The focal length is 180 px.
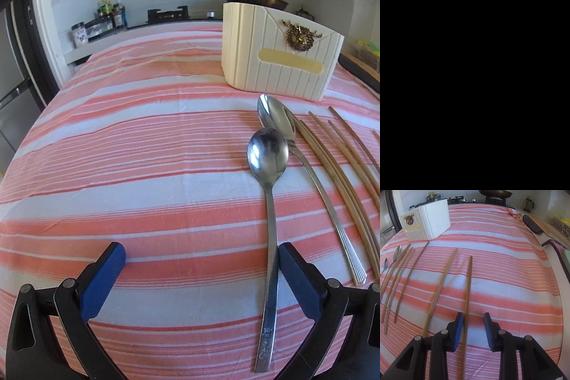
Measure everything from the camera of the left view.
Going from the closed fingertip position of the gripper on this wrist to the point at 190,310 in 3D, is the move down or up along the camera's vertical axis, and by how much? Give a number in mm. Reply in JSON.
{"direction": "down", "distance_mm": 33}

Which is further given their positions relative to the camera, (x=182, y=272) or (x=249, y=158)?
(x=249, y=158)

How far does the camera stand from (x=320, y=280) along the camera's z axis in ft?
0.195

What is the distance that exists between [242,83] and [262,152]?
5.38 inches

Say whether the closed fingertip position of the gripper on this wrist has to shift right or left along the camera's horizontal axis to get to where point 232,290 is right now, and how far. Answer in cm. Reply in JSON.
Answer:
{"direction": "right", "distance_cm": 1.8}

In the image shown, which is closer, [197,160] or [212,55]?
[197,160]

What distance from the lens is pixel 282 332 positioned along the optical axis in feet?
0.240

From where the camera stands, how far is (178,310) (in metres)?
0.089

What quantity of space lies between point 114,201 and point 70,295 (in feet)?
0.272

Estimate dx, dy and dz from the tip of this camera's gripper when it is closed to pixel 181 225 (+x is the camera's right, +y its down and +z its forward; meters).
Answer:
(-0.013, -0.014, -0.012)

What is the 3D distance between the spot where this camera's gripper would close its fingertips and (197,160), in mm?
63

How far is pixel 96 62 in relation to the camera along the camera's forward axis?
0.375 meters

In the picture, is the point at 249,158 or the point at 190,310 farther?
the point at 249,158

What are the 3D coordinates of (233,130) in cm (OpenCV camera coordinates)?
(4.2, -5.8, 16.4)

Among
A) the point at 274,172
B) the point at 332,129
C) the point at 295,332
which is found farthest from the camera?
the point at 332,129

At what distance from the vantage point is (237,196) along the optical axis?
12.7cm

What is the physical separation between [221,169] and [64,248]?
14.1 cm

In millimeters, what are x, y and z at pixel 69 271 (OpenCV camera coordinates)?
(-91, 60, 102)

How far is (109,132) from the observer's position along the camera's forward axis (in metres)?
0.175

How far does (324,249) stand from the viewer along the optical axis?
99 millimetres

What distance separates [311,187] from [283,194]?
30 millimetres

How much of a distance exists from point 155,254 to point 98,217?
0.054 meters

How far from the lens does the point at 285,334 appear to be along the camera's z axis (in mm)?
72

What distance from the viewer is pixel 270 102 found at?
156 millimetres

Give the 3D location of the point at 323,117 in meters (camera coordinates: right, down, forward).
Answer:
(0.176, -0.098, 0.178)

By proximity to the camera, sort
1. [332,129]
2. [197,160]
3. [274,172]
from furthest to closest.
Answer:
[332,129], [197,160], [274,172]

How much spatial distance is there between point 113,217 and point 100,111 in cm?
15.6
